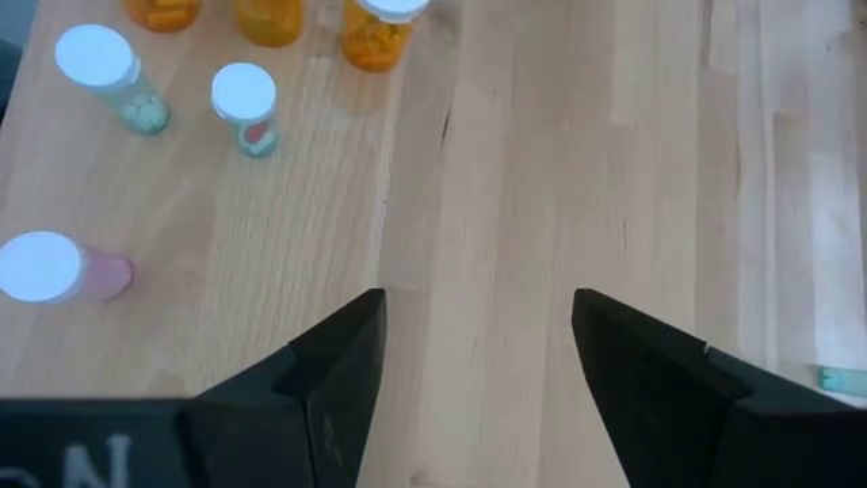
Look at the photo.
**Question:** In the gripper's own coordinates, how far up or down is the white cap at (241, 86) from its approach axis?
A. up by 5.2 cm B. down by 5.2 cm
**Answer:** A

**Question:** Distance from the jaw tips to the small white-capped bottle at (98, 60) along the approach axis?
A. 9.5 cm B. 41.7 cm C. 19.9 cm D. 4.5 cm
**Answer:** A

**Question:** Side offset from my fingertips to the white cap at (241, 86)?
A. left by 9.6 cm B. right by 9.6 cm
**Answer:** A

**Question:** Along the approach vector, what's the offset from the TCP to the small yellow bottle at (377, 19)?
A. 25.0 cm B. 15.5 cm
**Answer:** B

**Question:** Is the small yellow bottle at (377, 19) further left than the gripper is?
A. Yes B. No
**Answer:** A

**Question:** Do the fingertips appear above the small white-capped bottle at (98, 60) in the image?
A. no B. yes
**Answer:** A

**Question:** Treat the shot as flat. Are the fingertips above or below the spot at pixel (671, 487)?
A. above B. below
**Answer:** A

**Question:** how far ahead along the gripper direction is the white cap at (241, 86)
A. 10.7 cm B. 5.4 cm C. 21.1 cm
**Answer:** A

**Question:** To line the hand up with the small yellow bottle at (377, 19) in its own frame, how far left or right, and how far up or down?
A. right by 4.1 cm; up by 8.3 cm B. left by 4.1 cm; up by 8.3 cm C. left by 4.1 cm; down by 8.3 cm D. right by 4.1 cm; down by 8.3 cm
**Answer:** B

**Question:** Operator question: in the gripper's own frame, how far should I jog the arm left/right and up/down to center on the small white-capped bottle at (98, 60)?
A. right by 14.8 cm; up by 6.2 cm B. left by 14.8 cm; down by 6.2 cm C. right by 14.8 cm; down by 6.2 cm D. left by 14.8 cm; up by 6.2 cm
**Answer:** D

